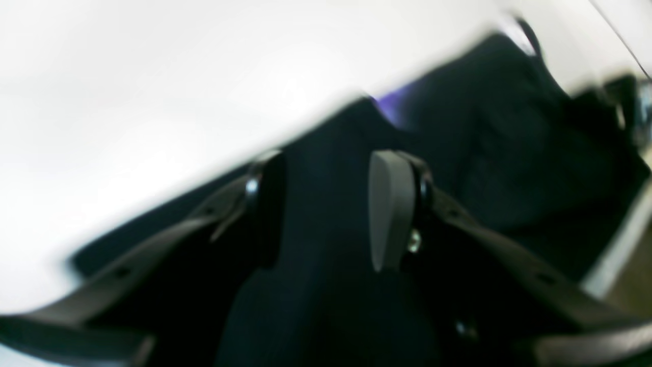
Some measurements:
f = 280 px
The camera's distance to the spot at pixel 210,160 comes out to 17.4cm.
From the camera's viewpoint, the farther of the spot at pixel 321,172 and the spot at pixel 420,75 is the spot at pixel 420,75.
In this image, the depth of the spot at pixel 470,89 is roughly 23.7cm.
